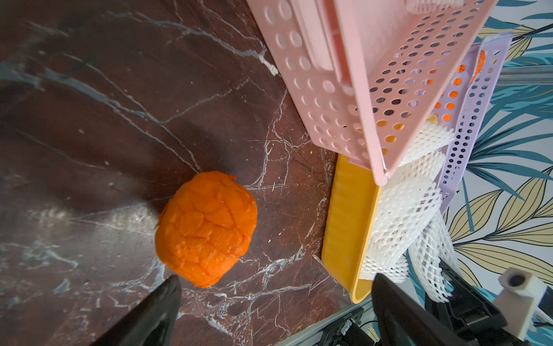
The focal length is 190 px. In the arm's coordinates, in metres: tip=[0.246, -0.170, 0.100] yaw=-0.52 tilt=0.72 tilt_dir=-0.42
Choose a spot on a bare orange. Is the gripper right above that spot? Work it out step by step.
Bare orange: pixel (206, 228)
Going straight down, the gripper lands at: (245, 249)
Offset right in the picture ≈ -0.018 m
Offset up in the picture ≈ 0.019 m
Picture right, in the arm's axes = (cos(yaw), sin(yaw)) = (cos(-0.52), sin(-0.52)) = (0.868, -0.497)
Picture up, in the arm's axes = (-sin(yaw), cos(yaw)) = (0.497, 0.868)
Move = offset right × picture right + offset up × picture up = -0.018 × (0.868, -0.497) + 0.019 × (0.497, 0.868) = (-0.006, 0.025) m
Goal = tip + move = (0.246, -0.170) + (-0.006, 0.025) = (0.240, -0.145) m
Length of the move = √((-0.006)² + 0.025²) = 0.026 m
Lined up (within 0.02 m)? 0.026 ≥ 0.02, so no
